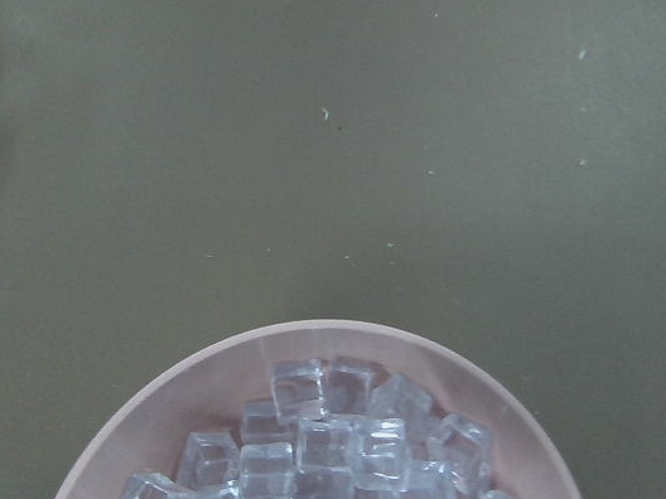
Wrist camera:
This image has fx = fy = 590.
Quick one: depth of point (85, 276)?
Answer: 0.33 m
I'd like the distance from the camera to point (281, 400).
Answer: 0.26 m
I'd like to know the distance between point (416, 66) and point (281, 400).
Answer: 0.24 m
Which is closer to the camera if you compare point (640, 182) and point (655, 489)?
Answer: point (655, 489)
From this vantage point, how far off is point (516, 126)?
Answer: 0.38 m
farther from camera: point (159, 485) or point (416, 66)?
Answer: point (416, 66)
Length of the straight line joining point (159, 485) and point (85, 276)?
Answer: 0.13 m
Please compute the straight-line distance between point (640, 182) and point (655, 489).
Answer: 0.19 m
